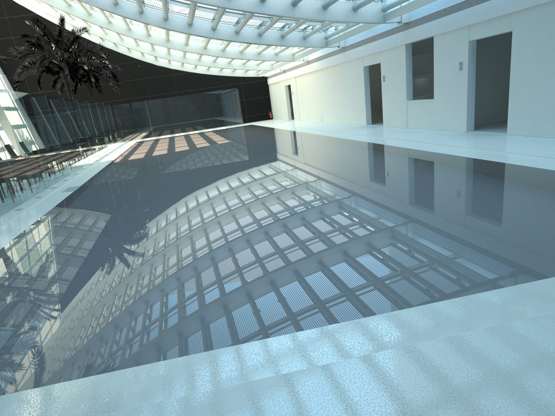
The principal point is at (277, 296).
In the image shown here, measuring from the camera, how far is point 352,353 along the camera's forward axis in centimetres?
306

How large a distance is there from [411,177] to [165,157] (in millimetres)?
13203

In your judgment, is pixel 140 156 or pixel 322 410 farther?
pixel 140 156

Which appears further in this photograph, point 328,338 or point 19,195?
point 19,195

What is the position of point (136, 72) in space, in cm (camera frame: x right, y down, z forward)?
(-1067, -1686, 3571)

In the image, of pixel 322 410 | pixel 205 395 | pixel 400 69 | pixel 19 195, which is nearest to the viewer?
pixel 322 410

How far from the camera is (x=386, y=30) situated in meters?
16.5

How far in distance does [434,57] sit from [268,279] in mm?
12557

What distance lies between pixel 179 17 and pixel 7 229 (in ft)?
46.5

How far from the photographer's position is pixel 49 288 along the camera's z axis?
17.2ft

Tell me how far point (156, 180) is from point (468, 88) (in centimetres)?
876

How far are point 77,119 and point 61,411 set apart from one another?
20.4 metres

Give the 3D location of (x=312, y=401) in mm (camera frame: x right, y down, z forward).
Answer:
(193, 585, 2612)

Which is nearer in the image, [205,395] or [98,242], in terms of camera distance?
[205,395]

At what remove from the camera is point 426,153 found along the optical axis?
10854 millimetres

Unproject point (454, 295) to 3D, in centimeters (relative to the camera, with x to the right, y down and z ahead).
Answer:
(139, 0, 372)

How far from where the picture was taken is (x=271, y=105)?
1516 inches

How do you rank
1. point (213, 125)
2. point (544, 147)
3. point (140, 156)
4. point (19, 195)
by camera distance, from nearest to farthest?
point (544, 147)
point (19, 195)
point (140, 156)
point (213, 125)

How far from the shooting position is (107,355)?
3.55m

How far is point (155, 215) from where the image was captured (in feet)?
27.0

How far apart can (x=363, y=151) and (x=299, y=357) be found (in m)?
10.6

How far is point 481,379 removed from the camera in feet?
8.50

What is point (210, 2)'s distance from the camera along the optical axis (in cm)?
1368
